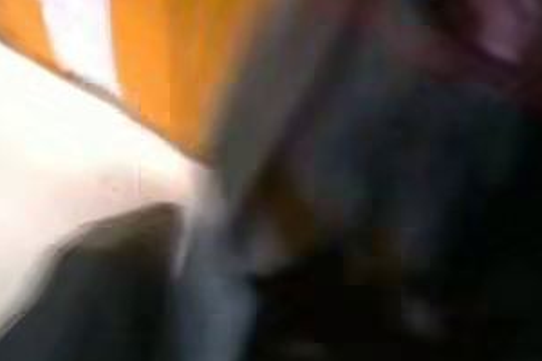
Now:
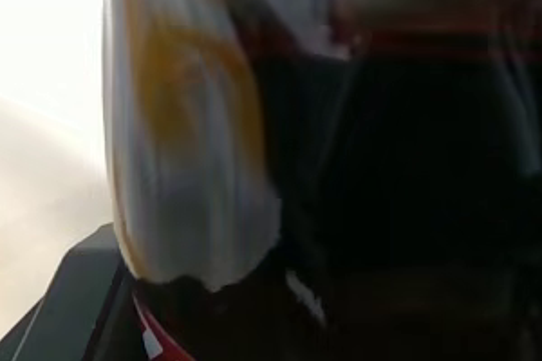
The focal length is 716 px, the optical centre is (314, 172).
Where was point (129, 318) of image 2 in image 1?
on the gripper
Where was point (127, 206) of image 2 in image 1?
moved
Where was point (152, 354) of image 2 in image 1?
on the gripper
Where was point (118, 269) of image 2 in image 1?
on the gripper
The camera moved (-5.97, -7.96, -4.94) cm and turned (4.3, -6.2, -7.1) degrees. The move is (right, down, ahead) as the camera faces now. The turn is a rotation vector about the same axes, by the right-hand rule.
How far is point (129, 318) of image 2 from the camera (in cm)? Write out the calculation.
Match in image 1: it moves with the camera, so can't triangulate
Estimated depth ≈ 7.0 cm
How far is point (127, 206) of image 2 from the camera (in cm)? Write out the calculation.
Match in image 1: it moved, so can't triangulate
Estimated depth ≈ 6.1 cm
